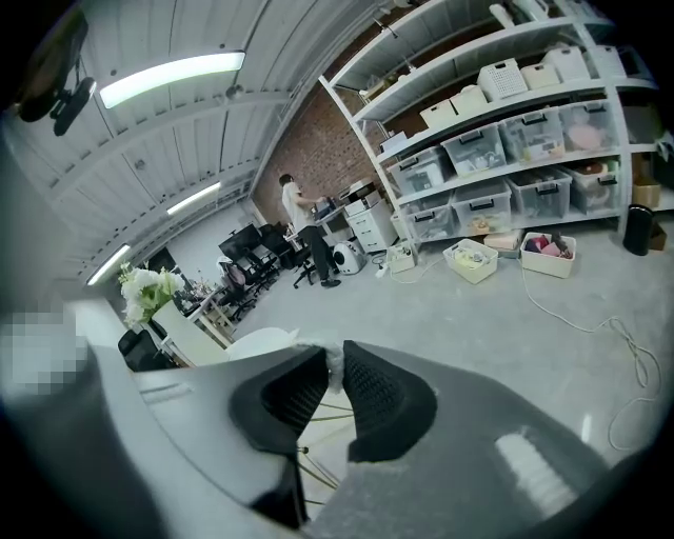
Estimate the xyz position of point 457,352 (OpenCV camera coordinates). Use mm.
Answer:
(613, 450, 631)

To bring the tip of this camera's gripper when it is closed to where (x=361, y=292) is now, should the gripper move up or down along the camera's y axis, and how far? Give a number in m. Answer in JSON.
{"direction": "down", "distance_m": 0.236}

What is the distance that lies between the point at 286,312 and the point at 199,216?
4.119 m

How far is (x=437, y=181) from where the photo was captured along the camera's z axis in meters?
1.032

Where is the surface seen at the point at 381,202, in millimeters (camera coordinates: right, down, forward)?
(581, -776, 1927)

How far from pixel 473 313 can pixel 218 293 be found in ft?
13.687

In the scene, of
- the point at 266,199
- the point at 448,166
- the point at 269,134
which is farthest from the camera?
the point at 266,199

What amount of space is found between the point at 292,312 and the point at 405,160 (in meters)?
2.050

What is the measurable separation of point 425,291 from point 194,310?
7.541ft

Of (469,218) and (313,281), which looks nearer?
(469,218)

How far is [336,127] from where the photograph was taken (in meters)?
1.813

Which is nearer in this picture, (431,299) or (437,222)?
(431,299)

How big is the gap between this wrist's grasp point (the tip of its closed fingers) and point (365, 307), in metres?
1.304

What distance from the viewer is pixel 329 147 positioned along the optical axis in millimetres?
2100

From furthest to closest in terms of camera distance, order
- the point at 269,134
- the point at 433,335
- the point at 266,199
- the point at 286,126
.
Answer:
the point at 266,199, the point at 269,134, the point at 286,126, the point at 433,335

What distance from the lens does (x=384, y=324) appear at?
1.070 metres

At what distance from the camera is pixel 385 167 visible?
177.7 cm

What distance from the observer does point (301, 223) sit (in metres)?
1.944

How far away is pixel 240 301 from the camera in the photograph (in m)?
3.274

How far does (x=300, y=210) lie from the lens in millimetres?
1913

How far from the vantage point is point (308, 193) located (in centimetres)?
299.8

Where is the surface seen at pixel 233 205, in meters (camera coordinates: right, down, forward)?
(-3.344, -1.870, 4.503)

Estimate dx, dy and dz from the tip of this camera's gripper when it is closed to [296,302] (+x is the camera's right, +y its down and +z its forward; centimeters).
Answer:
(-55.9, 50.7, 209.0)

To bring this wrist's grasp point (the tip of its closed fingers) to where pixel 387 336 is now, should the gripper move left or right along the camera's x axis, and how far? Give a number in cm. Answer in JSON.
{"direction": "right", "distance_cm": 34.3}

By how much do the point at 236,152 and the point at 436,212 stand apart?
374.7 cm

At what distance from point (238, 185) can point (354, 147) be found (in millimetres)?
3643

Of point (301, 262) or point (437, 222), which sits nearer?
point (437, 222)
